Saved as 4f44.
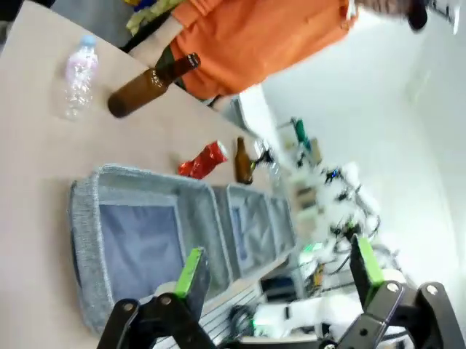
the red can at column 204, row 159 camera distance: 56.8 cm
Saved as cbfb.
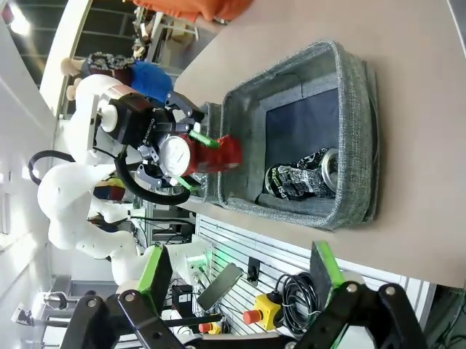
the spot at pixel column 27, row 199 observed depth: 337.2 cm
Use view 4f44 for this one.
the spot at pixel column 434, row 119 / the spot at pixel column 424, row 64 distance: 70.6 cm
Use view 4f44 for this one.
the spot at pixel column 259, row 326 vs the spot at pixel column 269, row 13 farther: The spot at pixel column 259, row 326
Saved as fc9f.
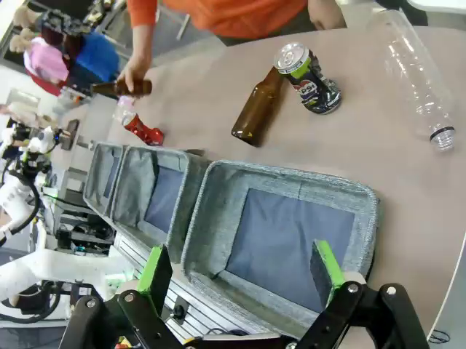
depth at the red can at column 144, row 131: 69.0 cm
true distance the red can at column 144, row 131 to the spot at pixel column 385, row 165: 59.3 cm
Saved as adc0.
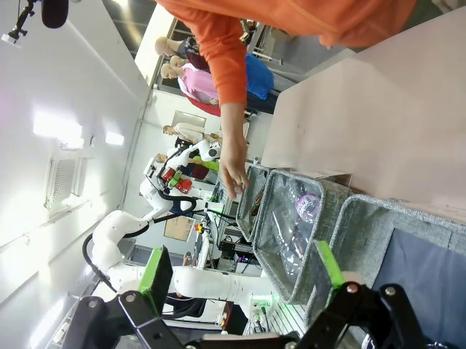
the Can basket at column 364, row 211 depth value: 34.9 cm
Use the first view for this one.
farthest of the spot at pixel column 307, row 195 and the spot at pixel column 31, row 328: The spot at pixel column 307, row 195
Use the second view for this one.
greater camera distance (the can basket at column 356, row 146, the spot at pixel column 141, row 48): The spot at pixel column 141, row 48
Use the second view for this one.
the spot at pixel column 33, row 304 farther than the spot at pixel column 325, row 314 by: 295.7 cm
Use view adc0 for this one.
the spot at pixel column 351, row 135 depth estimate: 51.4 cm
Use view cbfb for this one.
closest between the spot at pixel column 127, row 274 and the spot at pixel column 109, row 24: The spot at pixel column 127, row 274
